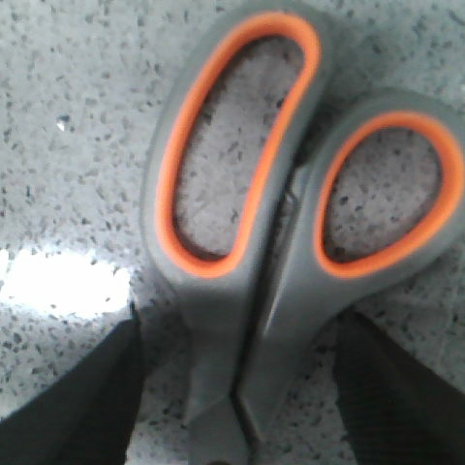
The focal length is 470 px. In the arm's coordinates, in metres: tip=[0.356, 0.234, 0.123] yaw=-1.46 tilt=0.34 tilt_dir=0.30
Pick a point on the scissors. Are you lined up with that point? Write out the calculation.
Scissors: pixel (234, 399)
Spot straight below the gripper: (246, 350)
Offset right in the image ≈ -0.004 m
Offset up in the image ≈ -0.014 m
Image right, in the arm's axes = (cos(yaw), sin(yaw)) = (cos(-1.46), sin(-1.46)) = (0.111, -0.994)
Image up, in the arm's axes = (-sin(yaw), cos(yaw)) = (0.994, 0.111)
Move = offset right × image right + offset up × image up = -0.004 × (0.111, -0.994) + (-0.014) × (0.994, 0.111) = (-0.014, 0.002) m
New position = tip + move = (0.356, 0.234) + (-0.014, 0.002) = (0.342, 0.236) m
Length of the move = √((-0.014)² + 0.002²) = 0.014 m
Lined up (within 0.02 m)? 0.014 < 0.02, so yes
